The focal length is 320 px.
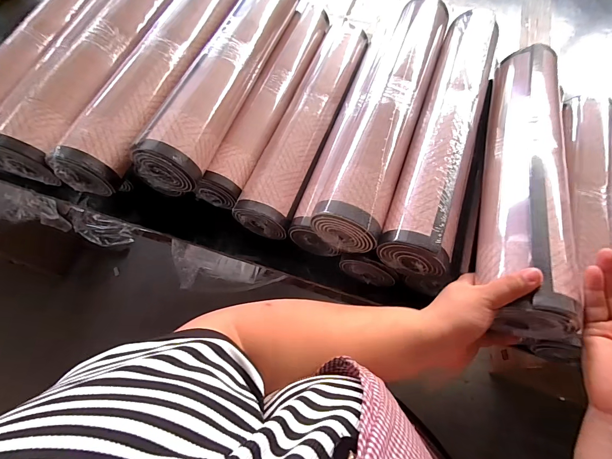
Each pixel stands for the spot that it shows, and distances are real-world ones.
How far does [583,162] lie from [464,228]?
26.9cm

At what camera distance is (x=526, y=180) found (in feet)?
1.283

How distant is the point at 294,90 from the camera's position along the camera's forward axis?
0.609 metres

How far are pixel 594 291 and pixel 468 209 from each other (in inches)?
7.69

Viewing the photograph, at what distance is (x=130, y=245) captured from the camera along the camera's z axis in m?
1.437

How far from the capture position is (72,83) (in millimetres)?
478

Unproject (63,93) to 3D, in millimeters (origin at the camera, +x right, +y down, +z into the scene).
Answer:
(-357, -201, 466)

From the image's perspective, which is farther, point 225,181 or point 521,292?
point 225,181

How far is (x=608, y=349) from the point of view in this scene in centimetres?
28.9

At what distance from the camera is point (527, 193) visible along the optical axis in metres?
0.380

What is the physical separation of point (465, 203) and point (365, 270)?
187 millimetres

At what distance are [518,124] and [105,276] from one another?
168.2cm

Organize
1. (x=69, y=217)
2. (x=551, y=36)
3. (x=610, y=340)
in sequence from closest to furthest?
(x=610, y=340) → (x=551, y=36) → (x=69, y=217)

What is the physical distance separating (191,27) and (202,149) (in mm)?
262

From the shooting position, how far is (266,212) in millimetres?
492

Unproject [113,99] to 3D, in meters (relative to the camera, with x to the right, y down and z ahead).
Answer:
(-0.275, -0.186, 0.454)

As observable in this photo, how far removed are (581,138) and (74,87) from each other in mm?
847

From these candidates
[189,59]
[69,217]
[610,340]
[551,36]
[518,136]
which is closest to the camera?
[610,340]

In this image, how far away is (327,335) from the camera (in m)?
0.299

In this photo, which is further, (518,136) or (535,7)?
(535,7)

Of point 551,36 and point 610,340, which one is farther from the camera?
point 551,36

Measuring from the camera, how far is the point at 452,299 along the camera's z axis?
0.327 meters

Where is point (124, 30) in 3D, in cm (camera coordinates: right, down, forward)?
(-31.1, -34.1, 54.3)
